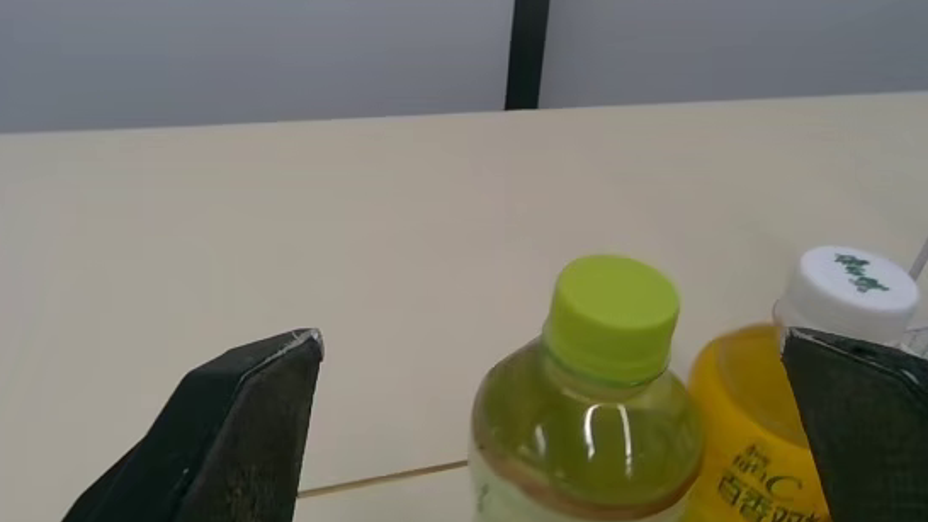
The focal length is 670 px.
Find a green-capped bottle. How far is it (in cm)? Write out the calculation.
Location: (585, 473)
Edge pixels: (472, 467), (694, 484)
Apparent size = √((694 - 472)² + (484 - 467)²) = 223 px
Actual size ≈ 5.7 cm
Distance from the camera = focal length × actual size / apparent size = 670 × 5.7 / 223 = 17.1 cm
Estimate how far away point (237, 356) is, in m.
0.083
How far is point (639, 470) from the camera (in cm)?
16.1
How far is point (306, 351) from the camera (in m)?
0.094
